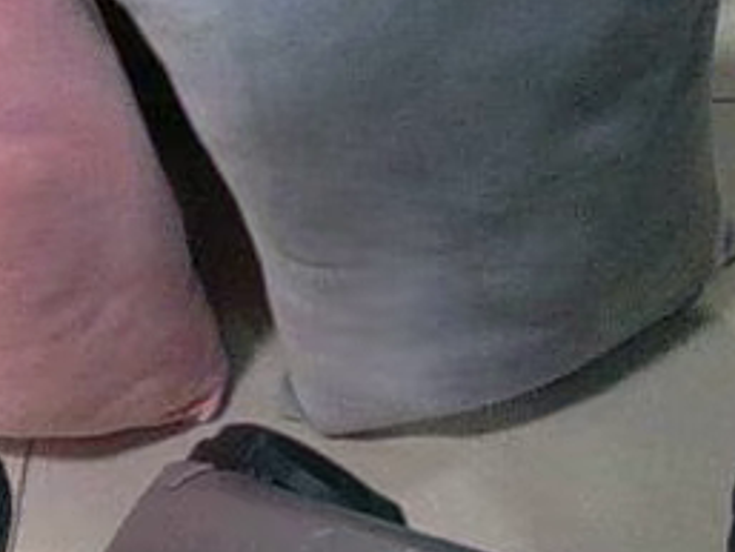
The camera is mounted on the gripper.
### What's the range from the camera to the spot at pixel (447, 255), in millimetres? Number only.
544

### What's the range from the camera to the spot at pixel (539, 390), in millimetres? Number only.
692

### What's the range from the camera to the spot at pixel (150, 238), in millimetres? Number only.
561

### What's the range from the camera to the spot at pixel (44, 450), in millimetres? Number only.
705

